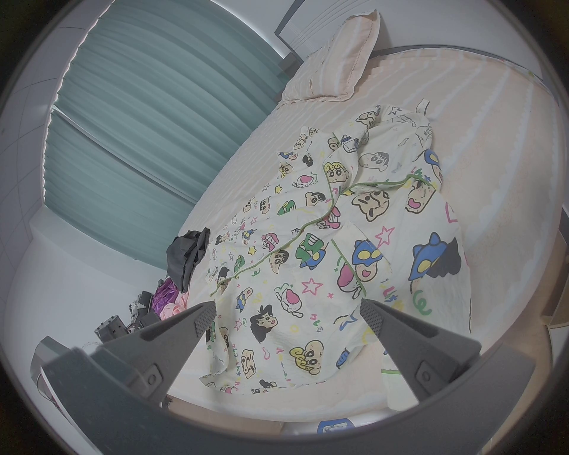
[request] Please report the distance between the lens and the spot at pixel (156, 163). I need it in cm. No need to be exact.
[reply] around 121 cm
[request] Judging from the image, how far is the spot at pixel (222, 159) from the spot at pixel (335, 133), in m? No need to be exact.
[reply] around 1.49 m
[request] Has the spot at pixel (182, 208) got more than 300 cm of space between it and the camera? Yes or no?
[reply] no
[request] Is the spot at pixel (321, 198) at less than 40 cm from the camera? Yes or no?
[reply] yes
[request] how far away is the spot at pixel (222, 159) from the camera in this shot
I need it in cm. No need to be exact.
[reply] around 143 cm
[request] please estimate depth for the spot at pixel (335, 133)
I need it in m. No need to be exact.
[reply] around 0.24 m
